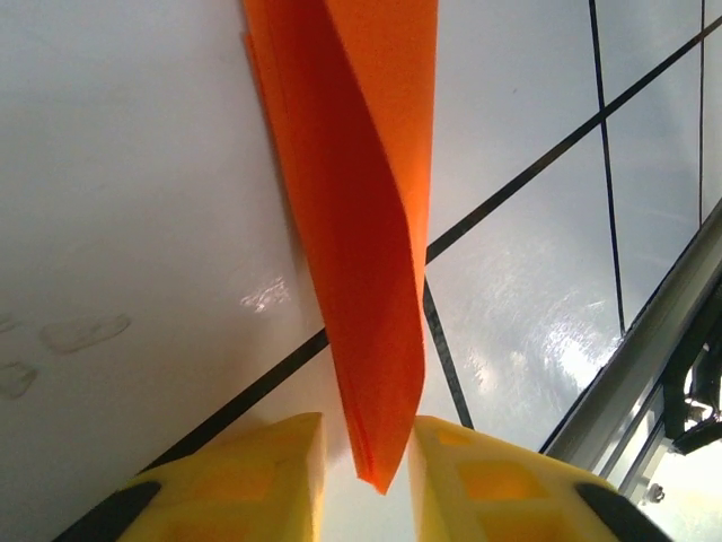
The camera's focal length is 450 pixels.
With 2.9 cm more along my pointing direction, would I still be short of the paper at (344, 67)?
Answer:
no
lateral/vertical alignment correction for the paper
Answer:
left 0.4 cm, up 7.0 cm
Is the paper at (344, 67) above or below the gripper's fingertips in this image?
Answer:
above
